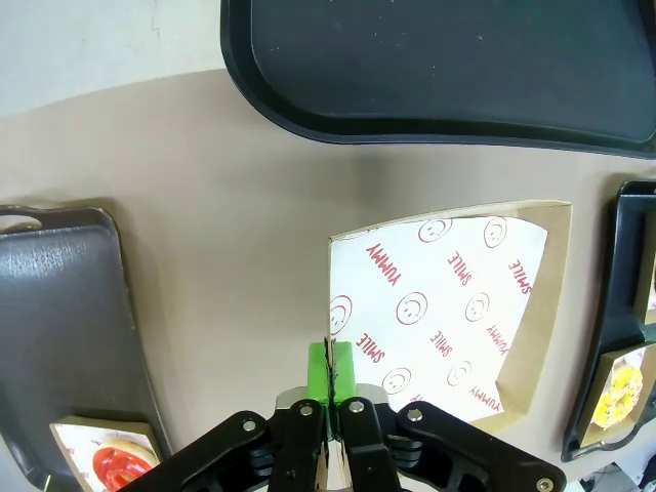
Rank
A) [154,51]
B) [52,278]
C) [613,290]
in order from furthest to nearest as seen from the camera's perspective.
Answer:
[613,290] → [52,278] → [154,51]

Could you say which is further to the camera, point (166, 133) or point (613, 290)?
point (613, 290)

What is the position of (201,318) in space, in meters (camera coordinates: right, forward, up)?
(-0.114, 0.320, -0.061)

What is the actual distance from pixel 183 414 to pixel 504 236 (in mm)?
343

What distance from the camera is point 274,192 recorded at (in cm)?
30.2

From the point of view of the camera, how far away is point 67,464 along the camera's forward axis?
34.8cm

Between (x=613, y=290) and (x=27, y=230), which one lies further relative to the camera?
(x=613, y=290)

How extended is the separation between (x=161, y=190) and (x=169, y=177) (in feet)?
0.04

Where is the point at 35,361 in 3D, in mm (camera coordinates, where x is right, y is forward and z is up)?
(-330, 312, -124)

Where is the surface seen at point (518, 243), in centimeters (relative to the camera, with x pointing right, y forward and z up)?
(9.3, 16.5, 0.4)

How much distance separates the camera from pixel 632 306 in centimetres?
35.7

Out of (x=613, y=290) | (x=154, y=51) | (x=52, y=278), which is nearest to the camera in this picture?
(x=154, y=51)

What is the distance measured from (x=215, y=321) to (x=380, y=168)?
0.649 ft

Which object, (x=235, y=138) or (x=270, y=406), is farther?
(x=270, y=406)

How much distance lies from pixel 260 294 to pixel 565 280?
0.32m

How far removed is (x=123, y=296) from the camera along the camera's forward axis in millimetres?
305

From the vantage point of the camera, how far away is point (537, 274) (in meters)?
0.17

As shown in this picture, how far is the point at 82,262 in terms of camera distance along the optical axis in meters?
0.30

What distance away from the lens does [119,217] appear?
0.29 m

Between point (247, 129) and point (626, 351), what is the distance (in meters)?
0.50

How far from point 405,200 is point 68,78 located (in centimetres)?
33.8

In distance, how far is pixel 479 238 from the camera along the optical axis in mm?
161

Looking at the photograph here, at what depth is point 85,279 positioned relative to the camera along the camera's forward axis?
299 mm
